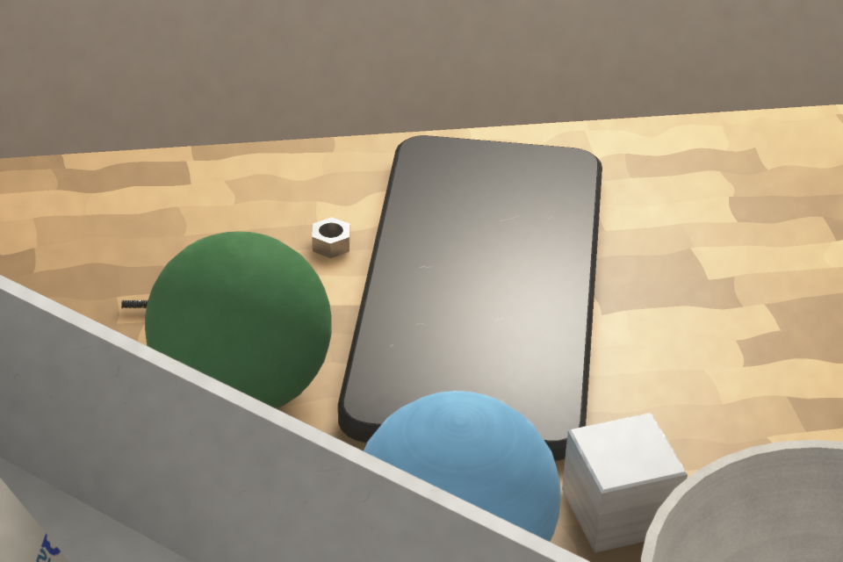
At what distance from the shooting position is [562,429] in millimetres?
519

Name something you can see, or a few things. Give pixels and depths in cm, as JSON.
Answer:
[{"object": "ball", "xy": [242, 314], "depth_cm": 49.5}, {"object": "cube", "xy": [619, 479], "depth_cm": 47.9}]

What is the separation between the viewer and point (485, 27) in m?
0.958

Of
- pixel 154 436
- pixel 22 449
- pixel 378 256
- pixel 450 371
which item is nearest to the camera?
pixel 154 436

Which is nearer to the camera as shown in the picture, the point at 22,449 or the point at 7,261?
the point at 22,449

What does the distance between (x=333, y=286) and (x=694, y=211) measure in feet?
0.447

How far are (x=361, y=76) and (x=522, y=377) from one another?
0.459 metres

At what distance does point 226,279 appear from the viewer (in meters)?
0.498

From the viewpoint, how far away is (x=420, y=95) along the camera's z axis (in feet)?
3.218

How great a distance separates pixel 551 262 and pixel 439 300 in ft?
0.142

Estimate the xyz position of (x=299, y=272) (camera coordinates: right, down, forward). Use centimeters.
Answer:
(-3.6, -0.2, 51.0)

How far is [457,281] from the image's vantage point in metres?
0.573

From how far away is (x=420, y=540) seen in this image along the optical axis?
1.365ft

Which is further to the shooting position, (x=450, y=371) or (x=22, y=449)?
(x=450, y=371)

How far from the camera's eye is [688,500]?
0.467 m

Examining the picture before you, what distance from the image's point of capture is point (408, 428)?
0.454 metres

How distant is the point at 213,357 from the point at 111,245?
0.383ft

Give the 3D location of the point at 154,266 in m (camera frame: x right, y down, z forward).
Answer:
(-0.092, -0.005, 0.589)
